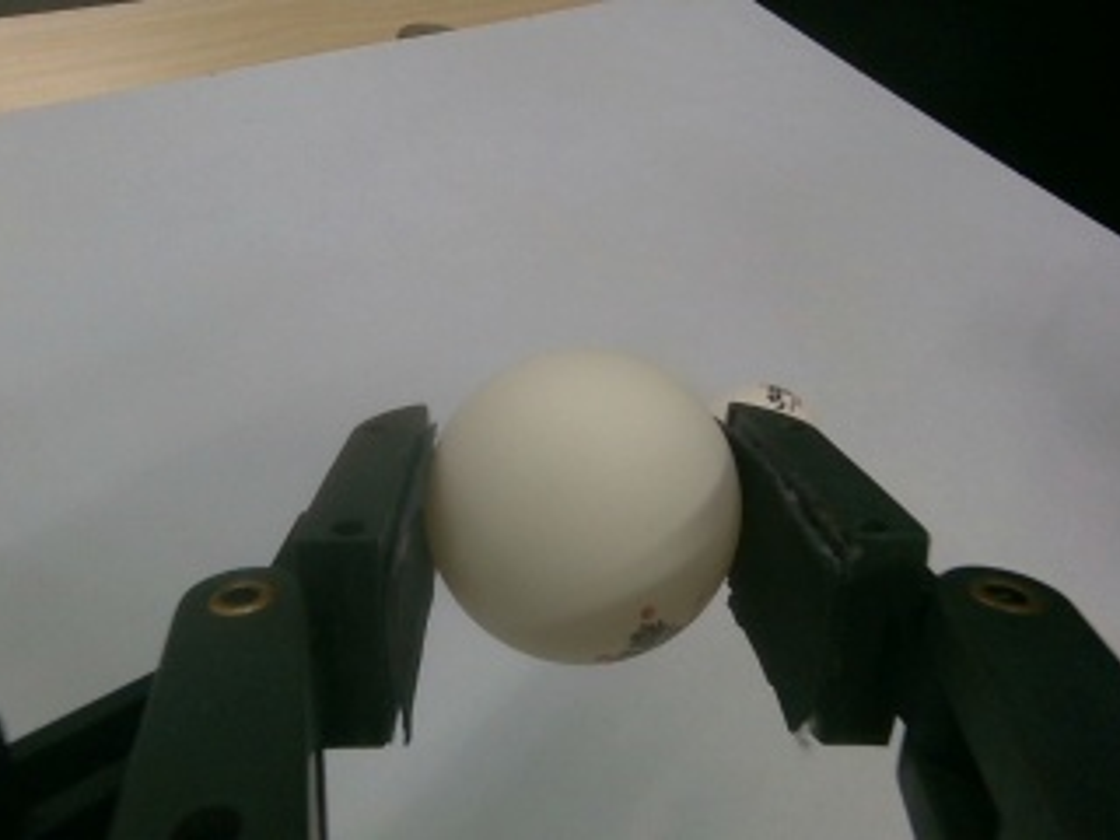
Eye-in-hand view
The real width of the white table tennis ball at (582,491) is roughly 3 centimetres.
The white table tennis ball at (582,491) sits 7 centimetres from the camera.
